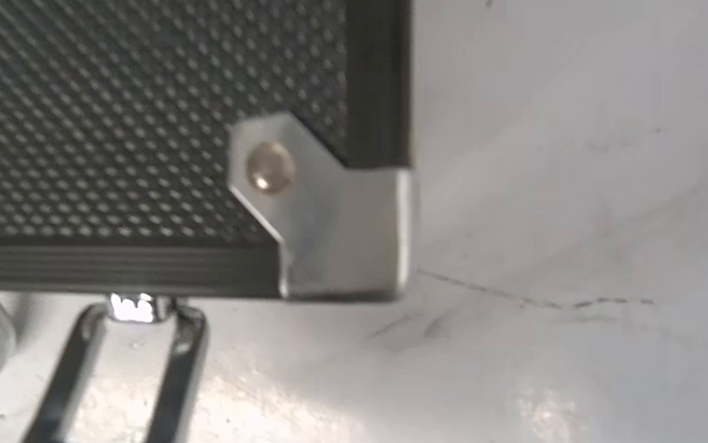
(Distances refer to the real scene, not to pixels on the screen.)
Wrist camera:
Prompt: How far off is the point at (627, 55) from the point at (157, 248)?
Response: A straight line from the point at (157, 248) to the point at (627, 55) would be 10.0 cm long.

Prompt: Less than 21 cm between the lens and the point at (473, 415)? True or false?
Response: True.

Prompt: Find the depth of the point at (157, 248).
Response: The distance between the lens and the point at (157, 248) is 7.7 cm.

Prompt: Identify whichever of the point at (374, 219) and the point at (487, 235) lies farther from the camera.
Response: Looking at the point at (374, 219) and the point at (487, 235), the one further back is the point at (487, 235).

